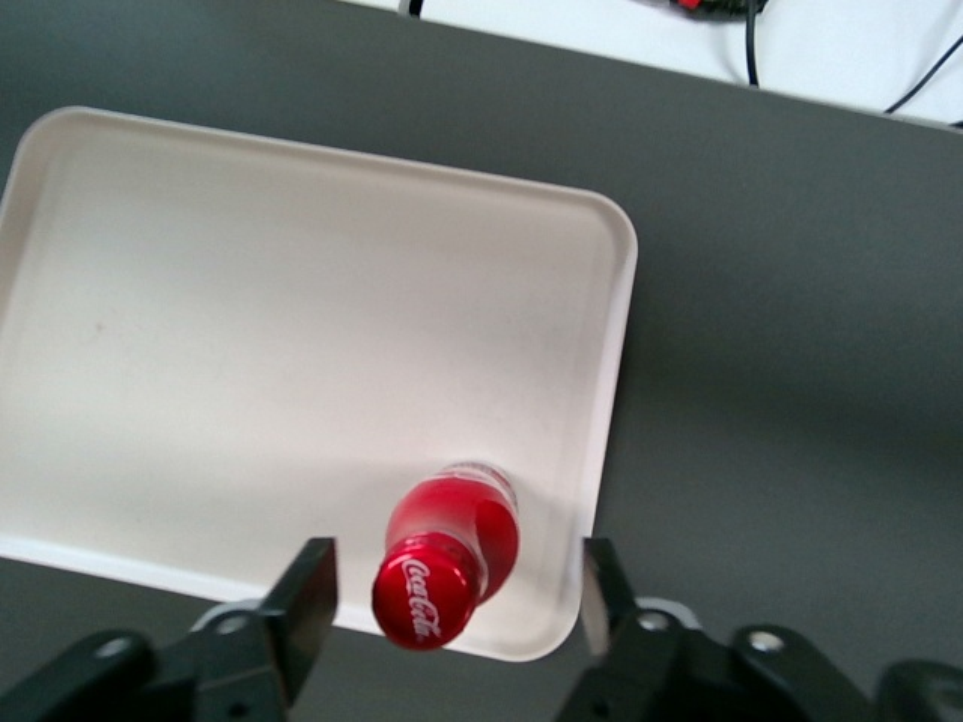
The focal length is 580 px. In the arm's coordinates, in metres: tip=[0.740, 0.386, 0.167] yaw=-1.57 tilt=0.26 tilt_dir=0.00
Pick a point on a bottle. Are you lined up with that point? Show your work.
Bottle: at (453, 527)
Going straight down, the gripper lands at: (455, 551)
Error right in the image ≈ -0.002 m
Error up in the image ≈ 0.005 m
Image right, in the arm's axes = (cos(yaw), sin(yaw)) = (cos(-1.57), sin(-1.57)) = (0.001, -1.000)
Image up, in the arm's axes = (-sin(yaw), cos(yaw)) = (1.000, 0.001)
Move = error right * image right + error up * image up = -0.002 * (0.001, -1.000) + 0.005 * (1.000, 0.001) = (0.005, 0.002) m
Target = tip + move = (0.740, 0.386) + (0.005, 0.002) = (0.745, 0.388) m
Distance to move = sqrt(0.005^2 + 0.002^2) = 0.005 m
Lined up (within 0.02 m)? 0.005 < 0.02, so yes
